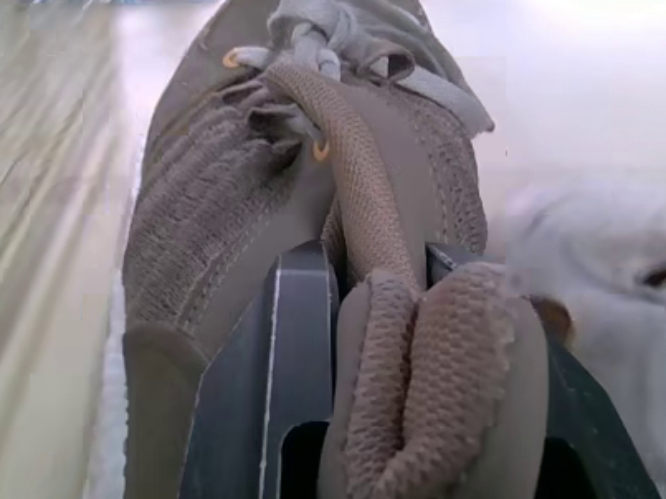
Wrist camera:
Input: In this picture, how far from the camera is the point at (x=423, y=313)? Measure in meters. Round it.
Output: 0.07 m
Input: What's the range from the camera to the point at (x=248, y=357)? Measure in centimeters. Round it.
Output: 7 cm
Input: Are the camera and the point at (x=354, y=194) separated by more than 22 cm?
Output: No
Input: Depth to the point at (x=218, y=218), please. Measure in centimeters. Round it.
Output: 12 cm
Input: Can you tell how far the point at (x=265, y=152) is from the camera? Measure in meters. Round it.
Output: 0.13 m
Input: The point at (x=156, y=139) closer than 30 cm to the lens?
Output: Yes
